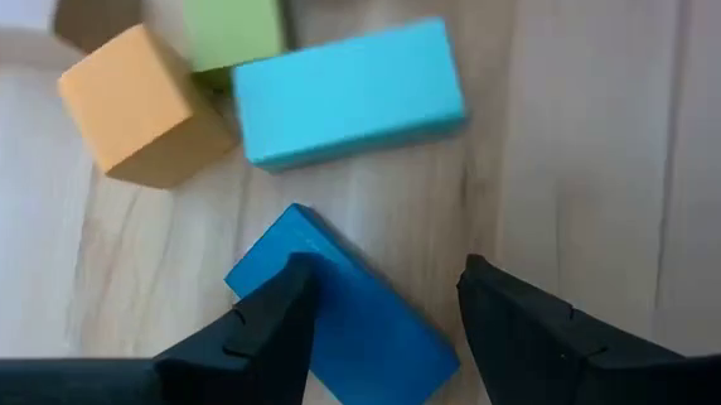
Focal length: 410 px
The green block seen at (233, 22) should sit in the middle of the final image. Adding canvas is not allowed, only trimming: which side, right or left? right
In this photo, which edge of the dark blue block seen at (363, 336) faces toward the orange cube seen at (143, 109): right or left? left
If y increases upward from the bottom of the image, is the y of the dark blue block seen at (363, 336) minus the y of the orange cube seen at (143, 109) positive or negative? negative
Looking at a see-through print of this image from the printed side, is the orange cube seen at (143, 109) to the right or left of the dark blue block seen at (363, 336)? left
